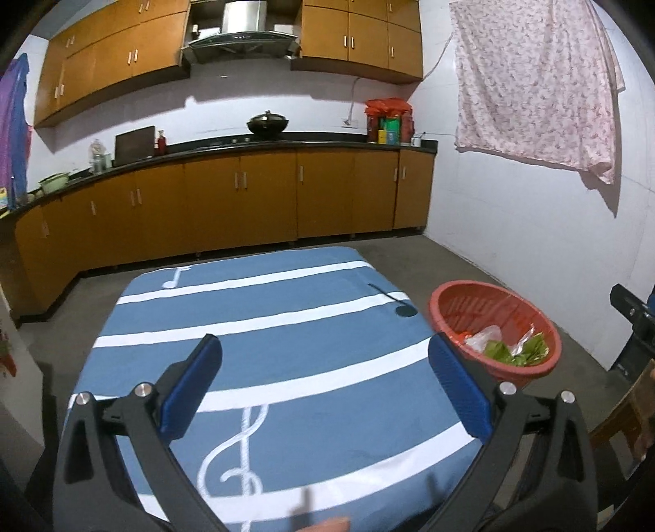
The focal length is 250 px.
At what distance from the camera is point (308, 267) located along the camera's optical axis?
1.701 feet

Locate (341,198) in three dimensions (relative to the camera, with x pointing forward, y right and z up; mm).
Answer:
(1774, 103, 497)

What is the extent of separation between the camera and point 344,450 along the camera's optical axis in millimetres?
192

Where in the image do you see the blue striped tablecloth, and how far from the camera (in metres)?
(262, 327), 0.352 metres

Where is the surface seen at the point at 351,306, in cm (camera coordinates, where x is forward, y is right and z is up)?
(40.3, 3.8, -6.3)

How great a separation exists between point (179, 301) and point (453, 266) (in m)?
1.713

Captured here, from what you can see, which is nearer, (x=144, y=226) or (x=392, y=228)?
(x=144, y=226)

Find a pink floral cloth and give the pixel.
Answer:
(540, 82)

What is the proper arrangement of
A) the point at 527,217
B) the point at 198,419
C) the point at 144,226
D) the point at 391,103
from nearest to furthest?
1. the point at 198,419
2. the point at 527,217
3. the point at 144,226
4. the point at 391,103

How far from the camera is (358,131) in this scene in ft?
6.850

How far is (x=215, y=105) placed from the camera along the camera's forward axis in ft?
5.300

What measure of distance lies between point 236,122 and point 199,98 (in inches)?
16.42

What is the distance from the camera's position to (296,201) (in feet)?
5.517

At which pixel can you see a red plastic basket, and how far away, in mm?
[455, 297], 472 mm

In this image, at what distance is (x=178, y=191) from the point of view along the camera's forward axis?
4.541ft

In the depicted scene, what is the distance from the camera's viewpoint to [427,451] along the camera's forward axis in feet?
0.597

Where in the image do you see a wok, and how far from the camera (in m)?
(268, 122), 1.502 m

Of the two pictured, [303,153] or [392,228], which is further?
[392,228]

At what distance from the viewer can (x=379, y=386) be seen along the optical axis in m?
0.262

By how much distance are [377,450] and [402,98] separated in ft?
8.731

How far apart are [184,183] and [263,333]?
4.832ft
